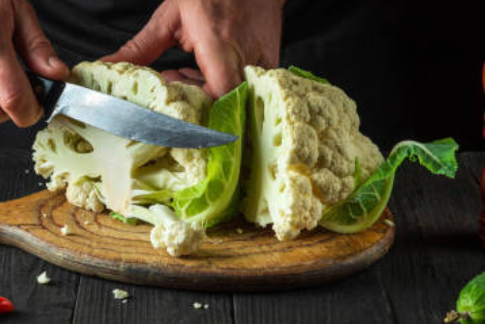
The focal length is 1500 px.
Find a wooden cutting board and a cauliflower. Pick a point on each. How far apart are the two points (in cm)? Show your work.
Wooden cutting board: at (130, 244), depth ~ 111.0 cm
Cauliflower: at (146, 164), depth ~ 116.6 cm
Gap across the image ~ 5.7 cm
Depth gap = 116.6 - 111.0 = 5.6 cm
Straight-line distance = sqrt(gap across the image**2 + depth gap**2) = sqrt(5.7**2 + 5.6**2) = 8.0 cm
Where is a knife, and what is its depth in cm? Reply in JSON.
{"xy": [121, 117], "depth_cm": 113.0}
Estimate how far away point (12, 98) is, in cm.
115.2
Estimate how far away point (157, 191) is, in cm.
115.2
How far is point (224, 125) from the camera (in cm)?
113.0
